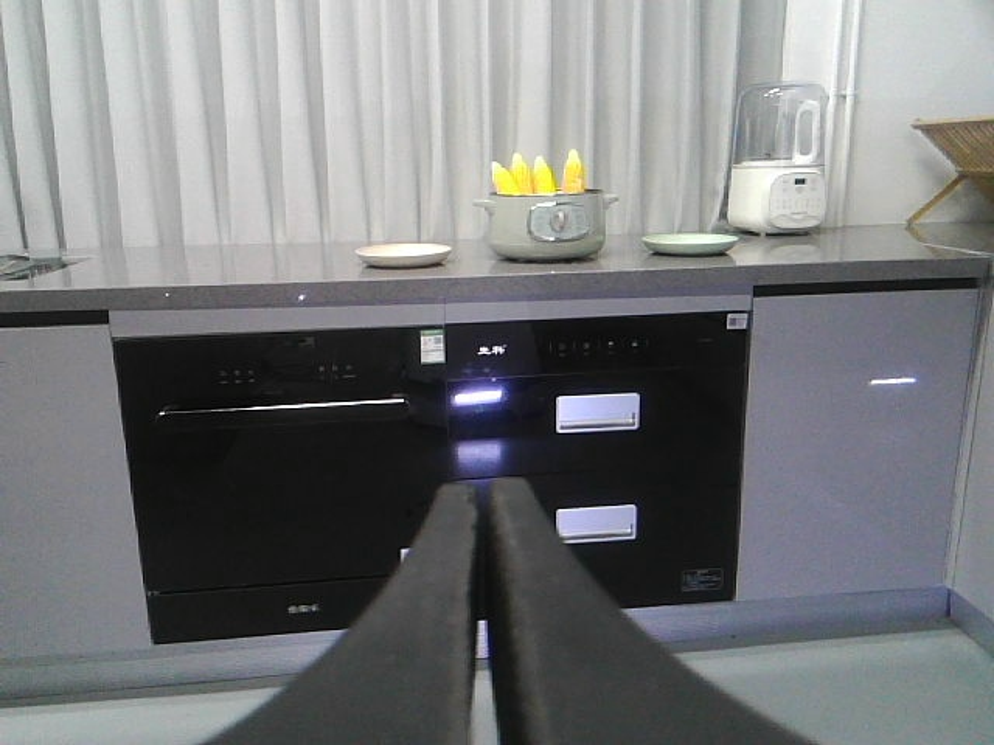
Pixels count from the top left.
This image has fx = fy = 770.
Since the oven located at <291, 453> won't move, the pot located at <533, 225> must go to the left in the image to meet it.
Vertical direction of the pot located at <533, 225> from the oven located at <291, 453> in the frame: up
